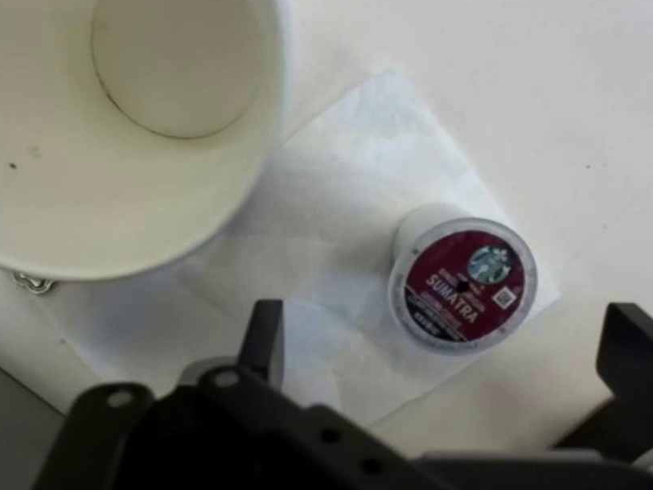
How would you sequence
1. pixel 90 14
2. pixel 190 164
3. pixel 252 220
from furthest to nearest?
pixel 252 220
pixel 90 14
pixel 190 164

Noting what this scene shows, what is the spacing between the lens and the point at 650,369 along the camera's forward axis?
0.134 m

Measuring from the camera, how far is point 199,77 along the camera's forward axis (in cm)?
21.2

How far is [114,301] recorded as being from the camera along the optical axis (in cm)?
24.3

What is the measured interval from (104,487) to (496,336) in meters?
0.149

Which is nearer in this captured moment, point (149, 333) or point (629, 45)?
point (629, 45)

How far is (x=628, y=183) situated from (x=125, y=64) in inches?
7.70

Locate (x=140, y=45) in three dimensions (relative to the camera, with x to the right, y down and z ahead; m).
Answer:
(-0.065, -0.069, 0.208)

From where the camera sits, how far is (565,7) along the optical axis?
0.215 meters

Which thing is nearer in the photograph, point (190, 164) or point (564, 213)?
point (190, 164)

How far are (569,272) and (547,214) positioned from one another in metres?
0.028

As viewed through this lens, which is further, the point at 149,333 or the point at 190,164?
the point at 149,333

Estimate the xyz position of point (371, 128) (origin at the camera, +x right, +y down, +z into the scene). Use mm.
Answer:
(17, -44, 224)

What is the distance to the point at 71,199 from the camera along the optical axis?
14.7 cm

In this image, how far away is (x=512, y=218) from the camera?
0.781 ft

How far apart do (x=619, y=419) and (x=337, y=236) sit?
0.148 m

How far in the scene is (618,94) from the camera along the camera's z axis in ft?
0.735

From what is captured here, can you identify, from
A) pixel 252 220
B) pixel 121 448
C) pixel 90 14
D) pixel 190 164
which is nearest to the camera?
pixel 121 448

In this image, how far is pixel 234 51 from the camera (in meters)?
0.210

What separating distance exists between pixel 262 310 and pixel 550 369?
16.6 cm

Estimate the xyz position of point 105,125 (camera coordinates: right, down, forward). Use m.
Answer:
(-0.072, -0.039, 0.195)

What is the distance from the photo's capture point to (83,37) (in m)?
0.202

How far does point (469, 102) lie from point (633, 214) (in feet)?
0.271
